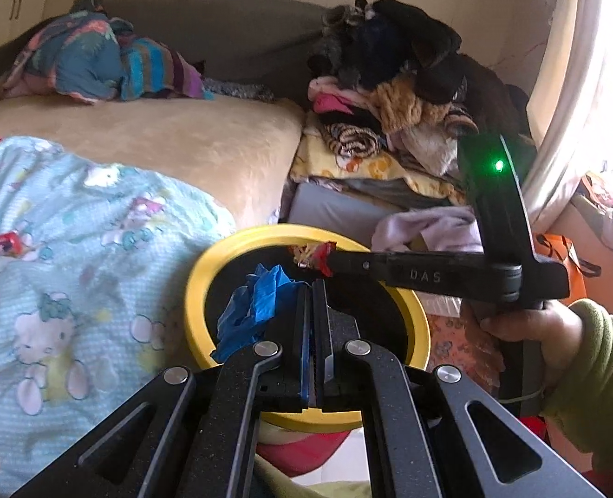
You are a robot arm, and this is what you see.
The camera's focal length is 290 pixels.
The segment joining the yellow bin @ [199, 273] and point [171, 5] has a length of 184.1 cm.
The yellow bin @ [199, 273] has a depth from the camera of 28.2 cm.
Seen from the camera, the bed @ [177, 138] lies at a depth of 63.4 cm.
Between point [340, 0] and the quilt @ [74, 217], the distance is 177.5 cm.
